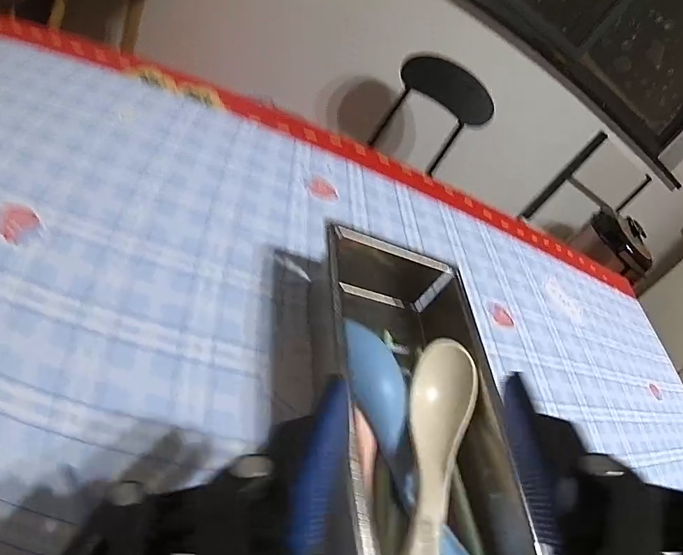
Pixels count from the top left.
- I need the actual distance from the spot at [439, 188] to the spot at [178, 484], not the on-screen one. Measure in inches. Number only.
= 15.2
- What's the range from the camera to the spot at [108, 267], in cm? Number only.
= 19.8
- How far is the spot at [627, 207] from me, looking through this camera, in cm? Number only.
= 141.6
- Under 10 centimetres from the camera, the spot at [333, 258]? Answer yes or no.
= no
